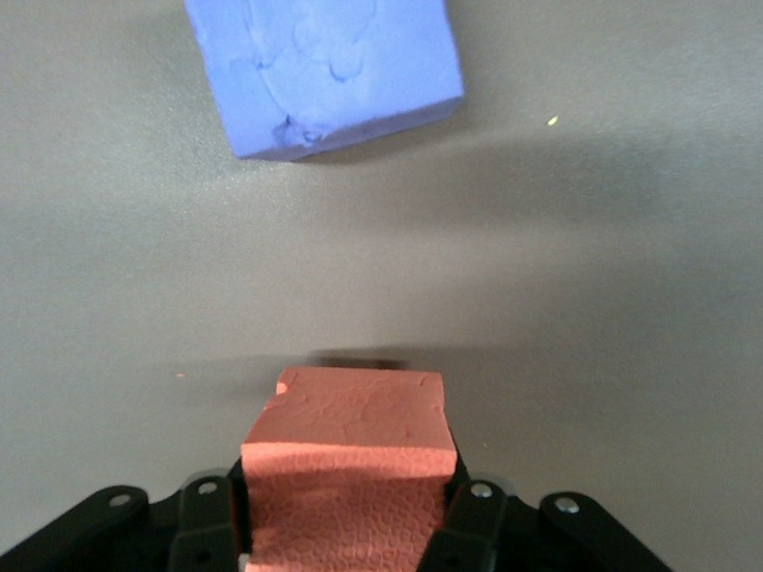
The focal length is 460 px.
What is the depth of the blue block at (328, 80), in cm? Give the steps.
Real span: about 6.3 cm
Edges: (209, 80), (460, 80)
Apparent span = 460 - 209 = 251 px
Distance = focal length * real span / apparent span = 460 * 6.3 / 251 = 11.5 cm
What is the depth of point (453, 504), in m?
0.110
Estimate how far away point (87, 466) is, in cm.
21.4
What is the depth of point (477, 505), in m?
0.109
